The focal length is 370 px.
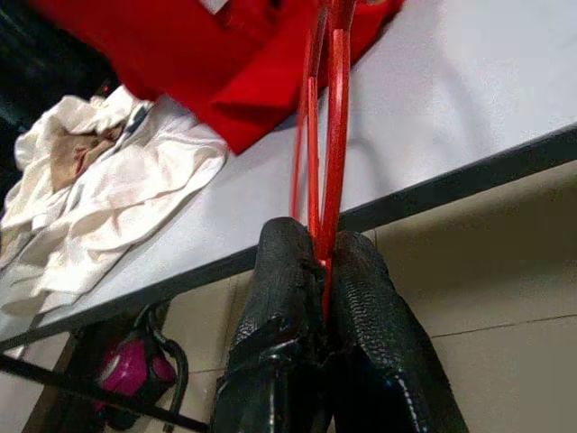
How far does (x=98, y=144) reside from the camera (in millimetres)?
531

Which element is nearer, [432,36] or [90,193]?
[432,36]

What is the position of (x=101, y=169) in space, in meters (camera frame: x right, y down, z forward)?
(-0.155, -0.037, 0.291)

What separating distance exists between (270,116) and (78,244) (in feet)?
0.60

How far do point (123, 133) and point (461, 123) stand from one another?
1.685 ft

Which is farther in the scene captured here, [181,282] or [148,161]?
[148,161]

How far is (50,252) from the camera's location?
0.30 meters

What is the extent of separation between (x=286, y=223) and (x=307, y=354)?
0.03m

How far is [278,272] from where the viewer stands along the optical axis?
66 millimetres

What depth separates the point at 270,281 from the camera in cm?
6.5

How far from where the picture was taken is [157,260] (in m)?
0.25

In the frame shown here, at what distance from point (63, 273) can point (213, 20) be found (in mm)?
232

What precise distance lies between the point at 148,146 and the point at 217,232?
137mm

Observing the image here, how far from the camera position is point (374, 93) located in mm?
207

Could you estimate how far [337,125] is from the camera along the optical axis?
0.08m

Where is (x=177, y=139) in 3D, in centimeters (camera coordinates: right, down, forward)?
(-9.5, -6.3, 29.8)

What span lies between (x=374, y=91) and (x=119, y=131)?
0.46m

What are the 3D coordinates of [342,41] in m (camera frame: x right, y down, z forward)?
(0.011, -0.037, 0.076)

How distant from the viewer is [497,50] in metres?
0.17

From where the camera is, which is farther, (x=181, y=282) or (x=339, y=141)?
(x=181, y=282)

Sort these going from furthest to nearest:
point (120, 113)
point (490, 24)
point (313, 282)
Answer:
1. point (120, 113)
2. point (490, 24)
3. point (313, 282)

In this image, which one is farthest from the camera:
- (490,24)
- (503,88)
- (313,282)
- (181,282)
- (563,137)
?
(181,282)

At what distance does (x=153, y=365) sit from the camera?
110.3 cm
